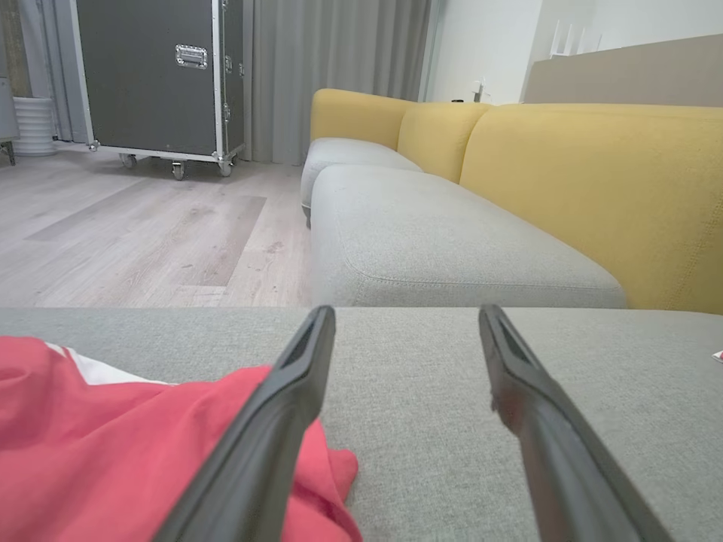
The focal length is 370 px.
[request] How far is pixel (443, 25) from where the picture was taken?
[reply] 2.78 meters.
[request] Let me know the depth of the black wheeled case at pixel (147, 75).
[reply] 2.13 meters.
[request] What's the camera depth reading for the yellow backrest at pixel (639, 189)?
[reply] 0.68 meters.
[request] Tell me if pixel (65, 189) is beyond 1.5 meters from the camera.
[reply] Yes.
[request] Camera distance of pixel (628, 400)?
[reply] 0.25 meters.
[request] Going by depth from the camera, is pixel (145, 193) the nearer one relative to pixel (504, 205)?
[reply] No.
